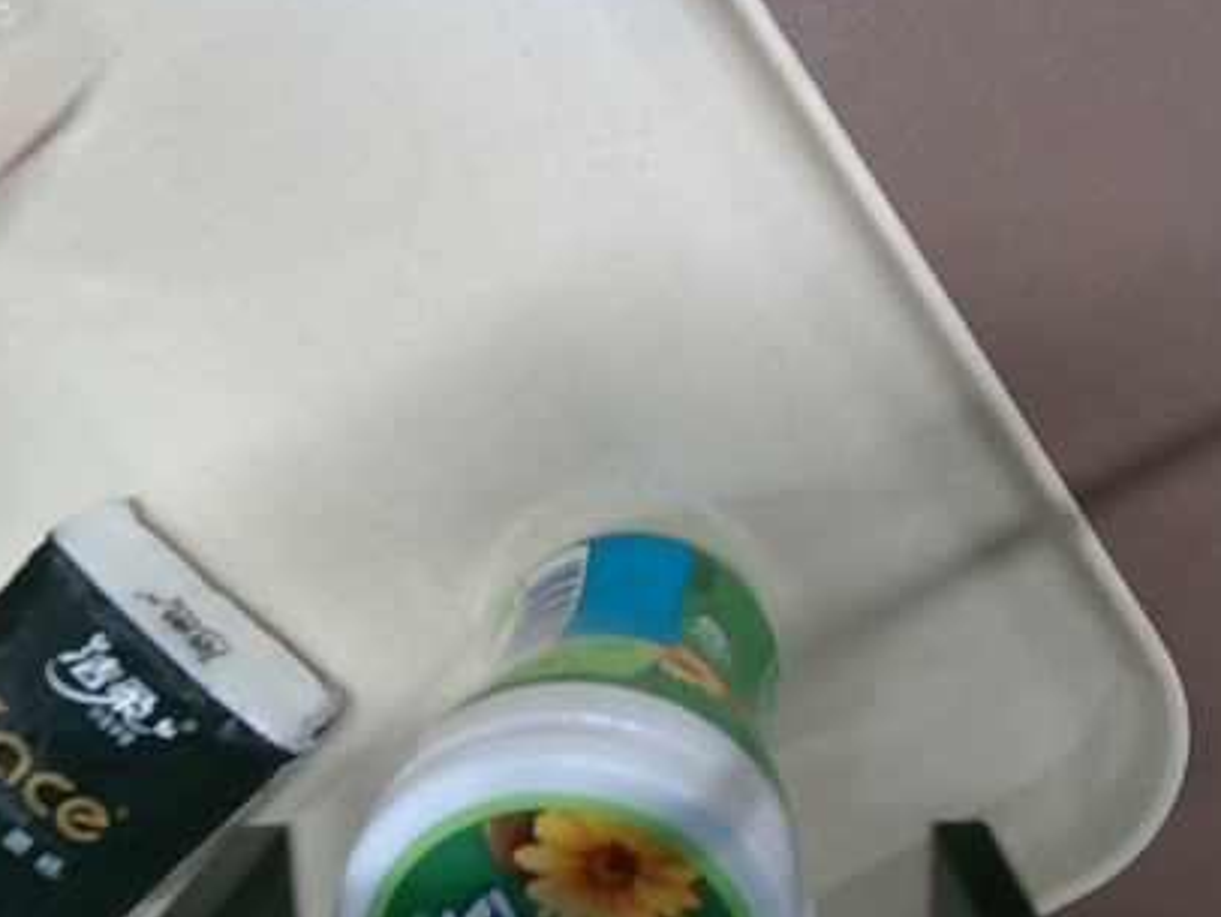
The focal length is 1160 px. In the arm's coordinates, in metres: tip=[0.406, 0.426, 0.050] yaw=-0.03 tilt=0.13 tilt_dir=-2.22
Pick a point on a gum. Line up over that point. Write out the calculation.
Gum: at (578, 909)
Where the gripper would land: (623, 842)
Gap right in the picture: about -0.001 m
Gap up in the picture: about 0.006 m (measured parallel to the ground, though from here the point appears below the landing spot)
Picture right, in the arm's axes = (cos(yaw), sin(yaw)) = (cos(-0.03), sin(-0.03)) = (1.000, -0.030)
Picture up, in the arm's axes = (-sin(yaw), cos(yaw)) = (0.030, 1.000)
Move = gap right * picture right + gap up * picture up = -0.001 * (1.000, -0.030) + 0.006 * (0.030, 1.000) = (-0.001, 0.006) m
Goal = tip + move = (0.406, 0.426) + (-0.001, 0.006) = (0.405, 0.432) m
Distance to move = sqrt((-0.001)^2 + 0.006^2) = 0.006 m
Already lined up (within 0.02 m)? 0.006 < 0.02, so yes
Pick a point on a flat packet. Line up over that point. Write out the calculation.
Flat packet: at (70, 729)
Where the gripper would land: (623, 842)
Gap right in the picture: about -0.095 m
Gap up in the picture: about 0.000 m
Picture right, in the arm's axes = (cos(yaw), sin(yaw)) = (cos(-0.03), sin(-0.03)) = (1.000, -0.030)
Picture up, in the arm's axes = (-sin(yaw), cos(yaw)) = (0.030, 1.000)
Move = gap right * picture right + gap up * picture up = -0.095 * (1.000, -0.030) + 0.000 * (0.030, 1.000) = (-0.095, 0.003) m
Goal = tip + move = (0.406, 0.426) + (-0.095, 0.003) = (0.311, 0.429) m
Distance to move = sqrt((-0.095)^2 + 0.003^2) = 0.095 m
Already lined up (within 0.02 m)? 0.095 >= 0.02, so no
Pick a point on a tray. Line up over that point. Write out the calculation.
Tray: at (476, 172)
Where the gripper would land: (623, 842)
Gap right in the picture: about -0.029 m
Gap up in the picture: about 0.087 m
Picture right, in the arm's axes = (cos(yaw), sin(yaw)) = (cos(-0.03), sin(-0.03)) = (1.000, -0.030)
Picture up, in the arm's axes = (-sin(yaw), cos(yaw)) = (0.030, 1.000)
Move = gap right * picture right + gap up * picture up = -0.029 * (1.000, -0.030) + 0.087 * (0.030, 1.000) = (-0.026, 0.088) m
Goal = tip + move = (0.406, 0.426) + (-0.026, 0.088) = (0.380, 0.514) m
Distance to move = sqrt((-0.026)^2 + 0.088^2) = 0.092 m
Already lined up (within 0.02 m)? 0.092 >= 0.02, so no
